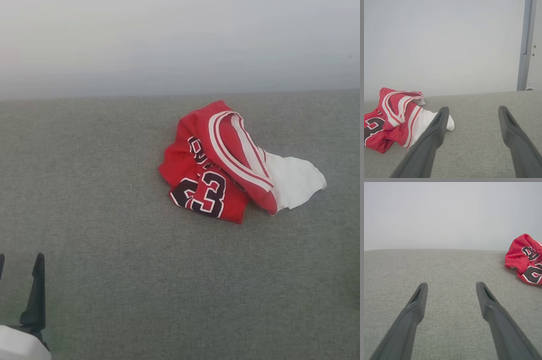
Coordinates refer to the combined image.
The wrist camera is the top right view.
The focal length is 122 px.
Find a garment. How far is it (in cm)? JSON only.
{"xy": [386, 118], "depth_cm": 25.3}
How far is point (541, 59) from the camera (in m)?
0.601
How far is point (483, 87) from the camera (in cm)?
61.2
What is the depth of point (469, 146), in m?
0.233
